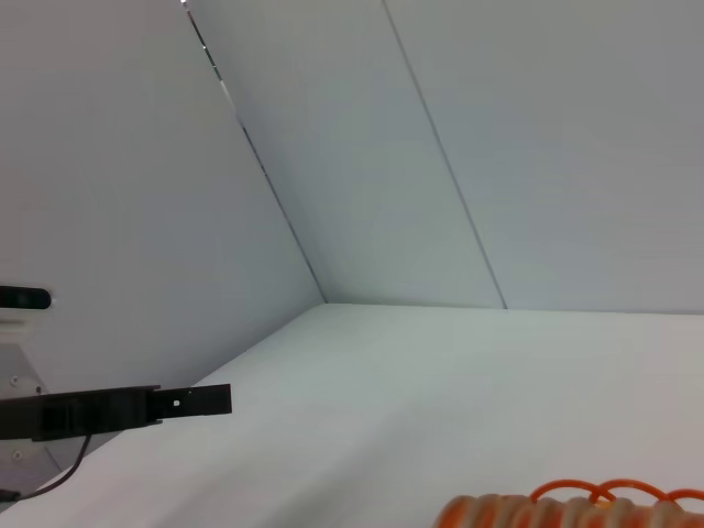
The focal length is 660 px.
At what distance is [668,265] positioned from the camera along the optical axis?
52.3 centimetres

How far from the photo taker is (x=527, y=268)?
648mm

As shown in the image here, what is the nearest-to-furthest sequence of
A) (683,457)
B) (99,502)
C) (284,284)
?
(683,457) < (99,502) < (284,284)

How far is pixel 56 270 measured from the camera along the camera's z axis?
2.818 feet

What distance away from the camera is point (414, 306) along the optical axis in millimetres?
837

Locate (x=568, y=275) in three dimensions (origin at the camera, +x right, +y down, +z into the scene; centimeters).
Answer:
(19.0, 0.9, 61.1)

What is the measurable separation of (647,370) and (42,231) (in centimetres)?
72.0

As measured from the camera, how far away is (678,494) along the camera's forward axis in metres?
0.35

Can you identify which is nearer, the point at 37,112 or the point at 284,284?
the point at 37,112

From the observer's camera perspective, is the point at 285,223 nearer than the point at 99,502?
No

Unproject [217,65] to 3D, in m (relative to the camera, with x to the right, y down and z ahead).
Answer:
(-0.205, -0.289, 0.967)

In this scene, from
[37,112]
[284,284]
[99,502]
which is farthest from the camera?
[284,284]

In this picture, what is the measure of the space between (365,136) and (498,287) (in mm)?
227

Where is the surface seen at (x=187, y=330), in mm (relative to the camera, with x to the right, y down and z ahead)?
(-244, 92, 948)

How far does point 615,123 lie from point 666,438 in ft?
0.76

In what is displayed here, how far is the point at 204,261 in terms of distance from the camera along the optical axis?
963 mm

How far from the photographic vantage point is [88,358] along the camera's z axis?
2.883 ft

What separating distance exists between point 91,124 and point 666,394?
0.76 meters

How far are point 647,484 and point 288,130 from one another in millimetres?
646

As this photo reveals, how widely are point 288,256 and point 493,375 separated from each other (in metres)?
0.52

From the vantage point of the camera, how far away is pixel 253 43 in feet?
2.80

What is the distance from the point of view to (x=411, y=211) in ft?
2.47

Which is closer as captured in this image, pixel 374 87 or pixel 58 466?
pixel 374 87
